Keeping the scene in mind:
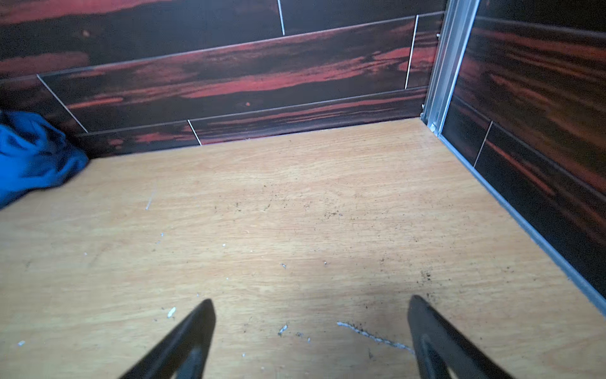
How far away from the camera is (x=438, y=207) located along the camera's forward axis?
258 millimetres

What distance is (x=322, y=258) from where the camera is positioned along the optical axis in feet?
0.733

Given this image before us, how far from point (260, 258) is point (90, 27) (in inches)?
17.49

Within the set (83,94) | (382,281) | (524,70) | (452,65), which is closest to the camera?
(382,281)

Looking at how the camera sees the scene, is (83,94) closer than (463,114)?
No

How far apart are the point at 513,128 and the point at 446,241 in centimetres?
18.8

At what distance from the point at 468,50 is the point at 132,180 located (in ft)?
1.974

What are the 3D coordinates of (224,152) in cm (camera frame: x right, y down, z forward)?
(-15.8, -6.3, 41.8)

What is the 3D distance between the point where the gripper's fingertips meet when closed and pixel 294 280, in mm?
121

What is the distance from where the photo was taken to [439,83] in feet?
1.277

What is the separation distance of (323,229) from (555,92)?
287 mm

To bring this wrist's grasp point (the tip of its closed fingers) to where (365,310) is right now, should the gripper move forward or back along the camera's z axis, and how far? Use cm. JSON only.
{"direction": "forward", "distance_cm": 8.9}

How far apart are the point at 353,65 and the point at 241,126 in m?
0.246

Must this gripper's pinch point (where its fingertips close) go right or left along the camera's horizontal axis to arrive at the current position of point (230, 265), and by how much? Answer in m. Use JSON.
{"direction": "left", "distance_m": 0.079}

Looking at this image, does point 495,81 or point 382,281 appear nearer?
point 382,281

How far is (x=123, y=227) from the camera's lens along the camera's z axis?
0.292 meters

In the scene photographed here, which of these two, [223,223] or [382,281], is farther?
[223,223]

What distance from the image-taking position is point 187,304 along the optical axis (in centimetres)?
20.1

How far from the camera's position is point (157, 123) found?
1.442ft

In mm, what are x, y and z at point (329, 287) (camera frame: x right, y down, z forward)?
(23, 90, 202)

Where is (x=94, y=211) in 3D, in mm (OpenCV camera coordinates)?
(-327, 36, 329)

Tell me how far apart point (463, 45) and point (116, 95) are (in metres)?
0.620

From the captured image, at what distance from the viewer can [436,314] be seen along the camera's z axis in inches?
3.07

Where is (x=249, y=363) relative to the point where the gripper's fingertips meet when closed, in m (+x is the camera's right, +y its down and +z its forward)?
(-0.042, 0.077, 0.068)

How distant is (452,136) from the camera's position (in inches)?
15.67

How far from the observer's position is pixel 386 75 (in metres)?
0.399

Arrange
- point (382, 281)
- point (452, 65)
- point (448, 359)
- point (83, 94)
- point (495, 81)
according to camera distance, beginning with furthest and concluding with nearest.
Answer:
point (83, 94) > point (452, 65) > point (495, 81) > point (382, 281) > point (448, 359)
